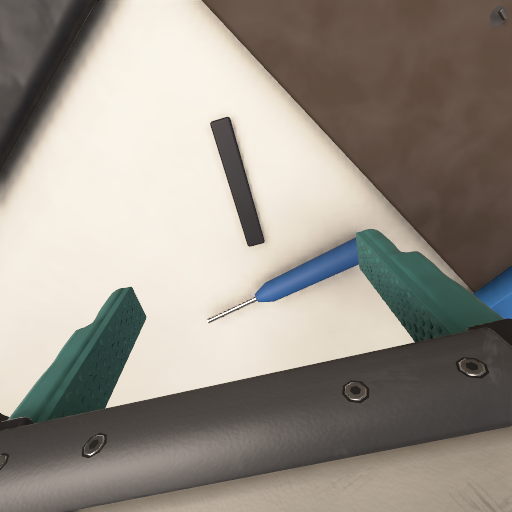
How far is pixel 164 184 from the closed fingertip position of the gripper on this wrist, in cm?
17.0

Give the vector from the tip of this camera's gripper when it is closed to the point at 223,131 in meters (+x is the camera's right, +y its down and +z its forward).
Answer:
(-0.023, -0.116, 0.108)

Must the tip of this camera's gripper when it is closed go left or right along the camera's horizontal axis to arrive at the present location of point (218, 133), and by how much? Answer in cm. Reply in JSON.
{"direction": "left", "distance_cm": 2.7}

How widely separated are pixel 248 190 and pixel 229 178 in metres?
0.020

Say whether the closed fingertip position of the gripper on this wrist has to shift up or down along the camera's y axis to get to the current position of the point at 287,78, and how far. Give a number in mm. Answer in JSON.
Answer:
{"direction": "up", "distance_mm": 145}

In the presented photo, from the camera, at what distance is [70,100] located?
0.250 m

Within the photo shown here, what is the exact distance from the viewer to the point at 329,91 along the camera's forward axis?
0.237 meters

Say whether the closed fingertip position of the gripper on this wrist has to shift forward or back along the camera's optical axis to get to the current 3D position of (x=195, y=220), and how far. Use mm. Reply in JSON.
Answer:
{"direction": "forward", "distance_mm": 146}

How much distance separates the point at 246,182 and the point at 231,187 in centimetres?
1.4

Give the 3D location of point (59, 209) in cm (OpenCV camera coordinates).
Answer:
(-18.5, -4.4, 28.8)

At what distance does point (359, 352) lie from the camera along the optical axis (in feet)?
1.242

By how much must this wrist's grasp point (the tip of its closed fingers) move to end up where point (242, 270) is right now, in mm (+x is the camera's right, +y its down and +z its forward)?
(-9, 5, 171)

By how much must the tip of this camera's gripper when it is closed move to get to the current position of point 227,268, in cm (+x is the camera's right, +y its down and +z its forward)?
(-2.5, 0.3, 16.9)

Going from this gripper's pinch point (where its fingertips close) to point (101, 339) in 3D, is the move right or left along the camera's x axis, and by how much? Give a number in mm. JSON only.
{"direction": "left", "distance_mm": 54}

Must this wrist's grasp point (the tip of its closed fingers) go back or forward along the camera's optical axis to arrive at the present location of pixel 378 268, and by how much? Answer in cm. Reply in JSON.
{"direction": "back", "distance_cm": 3.0}

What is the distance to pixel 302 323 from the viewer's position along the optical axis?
1.168 ft

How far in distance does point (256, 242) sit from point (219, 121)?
115 millimetres

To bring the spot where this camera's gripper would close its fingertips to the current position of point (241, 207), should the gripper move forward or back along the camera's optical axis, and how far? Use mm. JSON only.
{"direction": "forward", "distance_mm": 137}

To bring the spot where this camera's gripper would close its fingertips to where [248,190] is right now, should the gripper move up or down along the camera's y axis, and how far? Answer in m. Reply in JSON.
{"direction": "up", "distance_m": 0.071}

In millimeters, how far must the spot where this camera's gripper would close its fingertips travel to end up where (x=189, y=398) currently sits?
92
